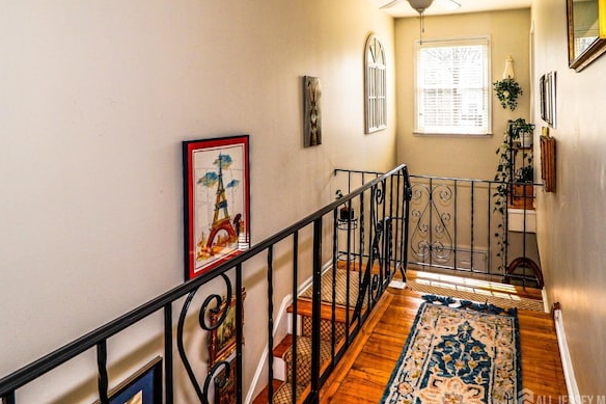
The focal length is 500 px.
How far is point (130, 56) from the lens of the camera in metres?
2.25

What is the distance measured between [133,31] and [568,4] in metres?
2.04

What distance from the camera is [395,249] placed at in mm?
3761

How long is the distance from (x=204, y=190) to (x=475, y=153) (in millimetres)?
5333

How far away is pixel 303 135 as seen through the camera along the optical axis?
4119 millimetres

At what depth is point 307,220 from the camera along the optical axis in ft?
5.85

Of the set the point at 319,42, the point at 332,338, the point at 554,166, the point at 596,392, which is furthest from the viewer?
the point at 319,42

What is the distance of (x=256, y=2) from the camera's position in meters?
3.32

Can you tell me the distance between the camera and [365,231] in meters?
5.78

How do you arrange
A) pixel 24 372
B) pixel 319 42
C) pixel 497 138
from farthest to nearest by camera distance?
pixel 497 138
pixel 319 42
pixel 24 372

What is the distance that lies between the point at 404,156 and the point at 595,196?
5.81 m

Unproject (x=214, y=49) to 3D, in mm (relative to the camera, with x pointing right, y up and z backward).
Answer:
(-513, 881, -2861)

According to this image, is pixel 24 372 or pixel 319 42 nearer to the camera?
pixel 24 372

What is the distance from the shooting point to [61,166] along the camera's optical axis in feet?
6.36

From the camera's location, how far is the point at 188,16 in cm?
263

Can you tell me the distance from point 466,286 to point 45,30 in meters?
3.65

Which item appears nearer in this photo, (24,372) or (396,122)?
(24,372)

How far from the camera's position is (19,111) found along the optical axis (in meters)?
1.77

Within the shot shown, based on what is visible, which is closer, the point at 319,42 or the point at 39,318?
the point at 39,318

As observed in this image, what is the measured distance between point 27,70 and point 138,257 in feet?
3.16

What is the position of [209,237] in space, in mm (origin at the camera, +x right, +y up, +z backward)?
(-543, -204, -2868)

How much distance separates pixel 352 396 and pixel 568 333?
117 centimetres

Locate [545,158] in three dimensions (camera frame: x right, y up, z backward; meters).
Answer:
(1.68, 0.30, -3.46)
